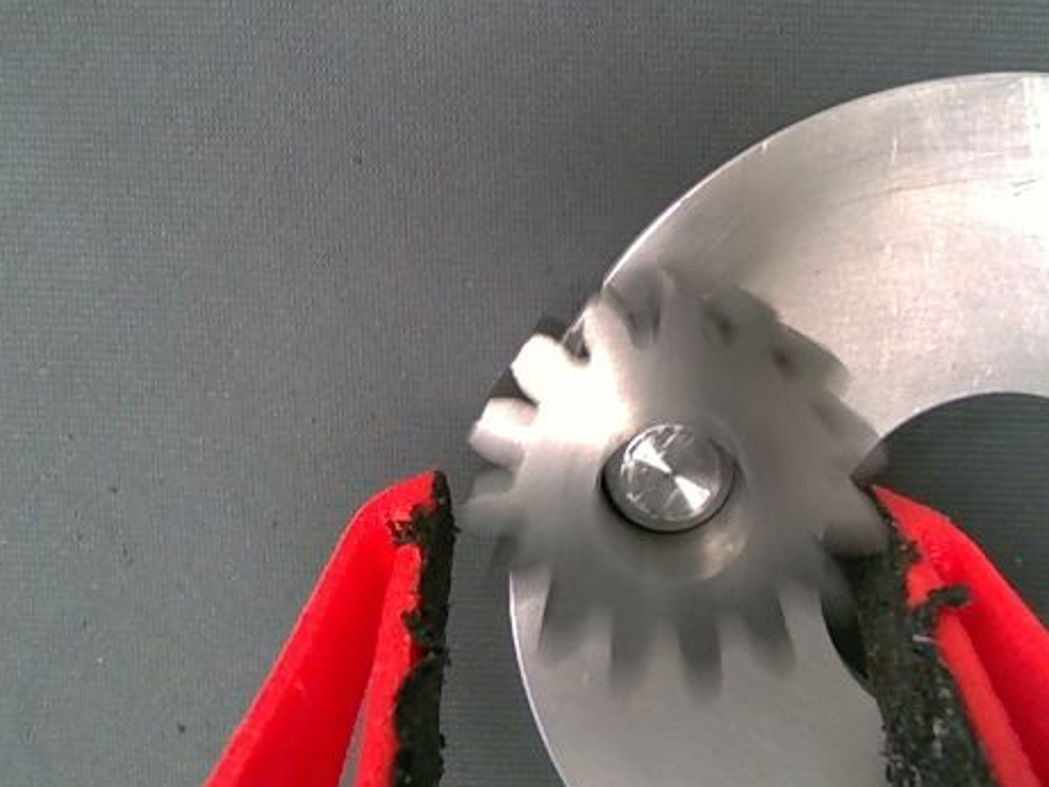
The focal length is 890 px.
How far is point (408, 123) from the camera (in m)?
0.124
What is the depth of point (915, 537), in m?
0.081
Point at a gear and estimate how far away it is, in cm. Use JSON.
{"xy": [681, 390], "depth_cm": 9.4}
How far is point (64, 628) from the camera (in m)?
0.131
